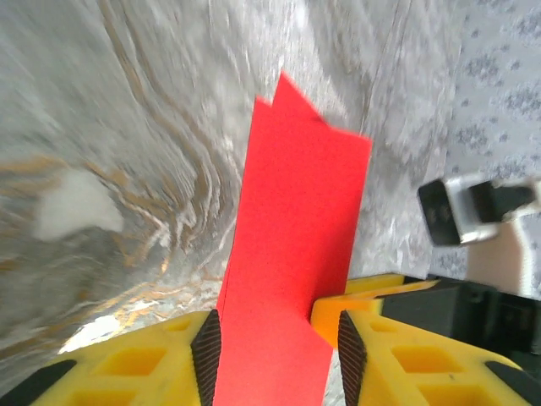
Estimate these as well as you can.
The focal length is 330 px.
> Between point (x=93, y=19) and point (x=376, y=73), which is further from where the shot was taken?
Point (x=376, y=73).
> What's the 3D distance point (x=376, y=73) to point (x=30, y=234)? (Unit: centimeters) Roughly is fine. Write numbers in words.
Twenty-three centimetres.
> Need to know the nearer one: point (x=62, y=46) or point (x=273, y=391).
Point (x=62, y=46).
